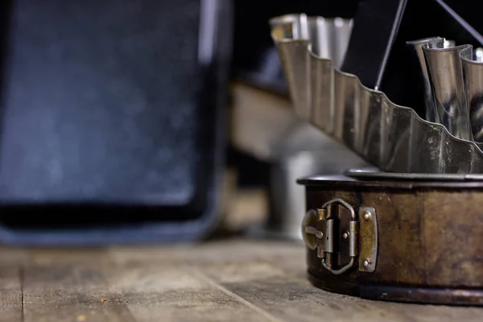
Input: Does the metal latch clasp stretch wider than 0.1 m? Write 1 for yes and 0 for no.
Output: 0
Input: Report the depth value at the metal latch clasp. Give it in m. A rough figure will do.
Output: I'd say 0.57 m.
